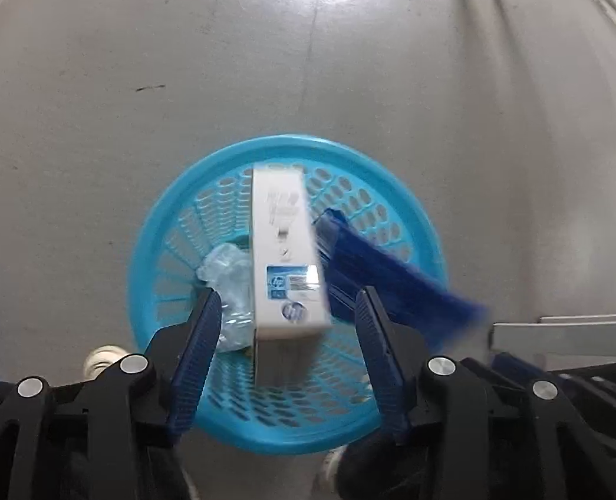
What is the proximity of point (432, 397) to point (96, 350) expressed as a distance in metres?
0.473

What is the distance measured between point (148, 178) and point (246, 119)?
181 millimetres

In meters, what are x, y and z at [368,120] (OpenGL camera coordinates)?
(0.109, 0.227, -0.607)

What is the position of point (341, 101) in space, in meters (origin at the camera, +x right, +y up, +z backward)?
(0.061, 0.261, -0.598)

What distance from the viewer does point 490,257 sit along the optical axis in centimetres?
64.5

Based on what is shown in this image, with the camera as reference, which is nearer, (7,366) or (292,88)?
(7,366)

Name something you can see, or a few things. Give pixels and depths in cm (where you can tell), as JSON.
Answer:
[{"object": "crumpled clear plastic wrapper", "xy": [227, 271]}, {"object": "round blue perforated waste basket", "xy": [177, 233], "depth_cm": 30.4}, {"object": "grey floor", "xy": [224, 27], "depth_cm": 55.6}, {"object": "dark blue plastic wrapper", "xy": [378, 274]}, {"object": "white HP carton", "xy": [286, 257]}]

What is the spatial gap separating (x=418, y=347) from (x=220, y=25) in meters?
0.656

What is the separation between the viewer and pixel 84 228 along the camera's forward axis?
1.497ft

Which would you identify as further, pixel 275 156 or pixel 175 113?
pixel 175 113

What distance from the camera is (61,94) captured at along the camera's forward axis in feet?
1.508

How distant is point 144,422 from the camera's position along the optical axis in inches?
2.71

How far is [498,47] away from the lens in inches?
29.99

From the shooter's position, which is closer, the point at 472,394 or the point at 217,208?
the point at 472,394

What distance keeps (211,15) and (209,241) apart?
43.9 centimetres

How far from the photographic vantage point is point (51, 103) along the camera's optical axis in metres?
0.454

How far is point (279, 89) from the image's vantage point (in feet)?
1.865

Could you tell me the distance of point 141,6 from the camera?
51.5 cm
